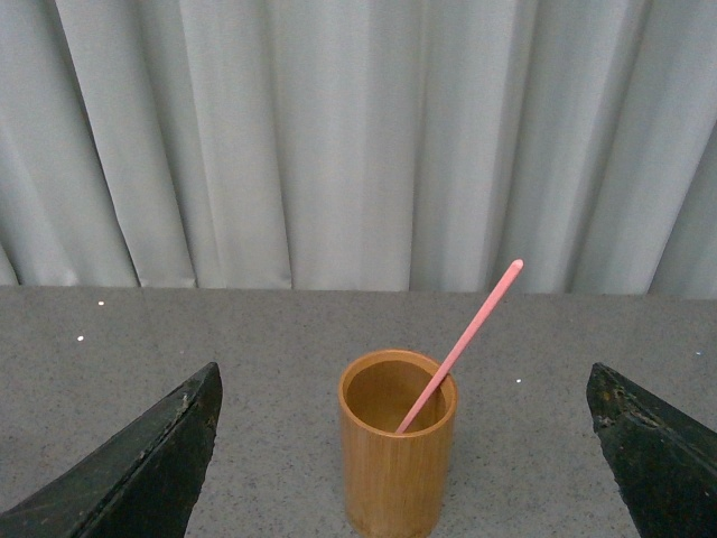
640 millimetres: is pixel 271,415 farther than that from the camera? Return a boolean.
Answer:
false
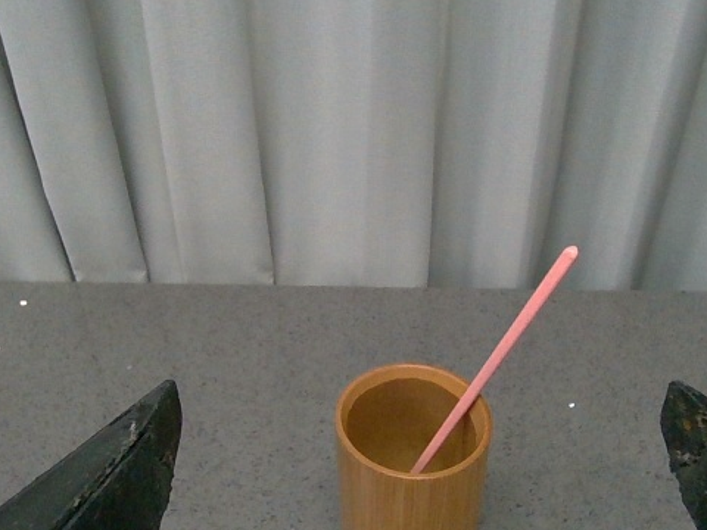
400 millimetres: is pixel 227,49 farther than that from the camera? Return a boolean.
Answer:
true
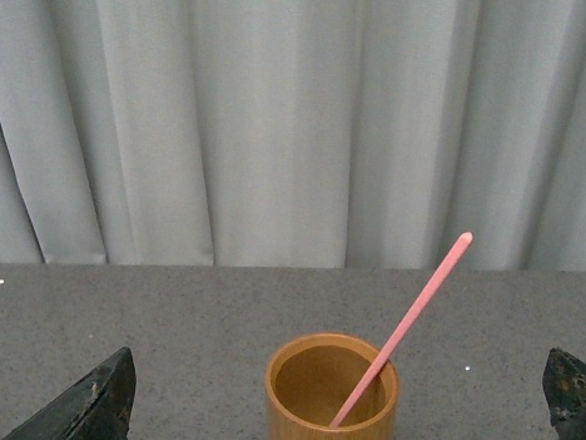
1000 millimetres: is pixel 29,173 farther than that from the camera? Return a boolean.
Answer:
false
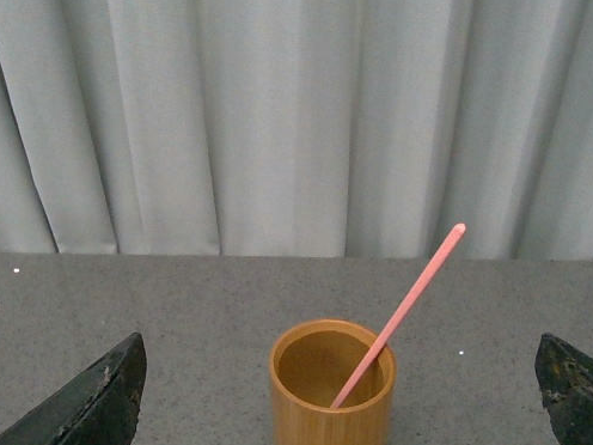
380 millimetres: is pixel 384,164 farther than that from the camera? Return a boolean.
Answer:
true
